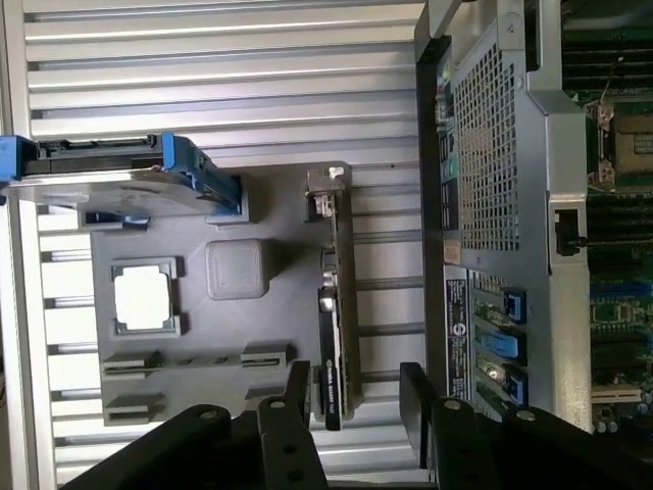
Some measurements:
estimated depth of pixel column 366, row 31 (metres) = 0.334
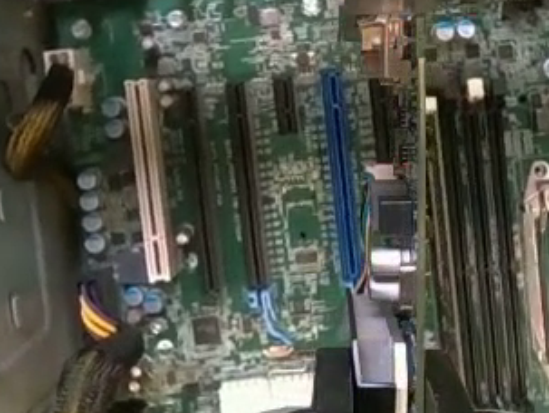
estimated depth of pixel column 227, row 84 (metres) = 0.304
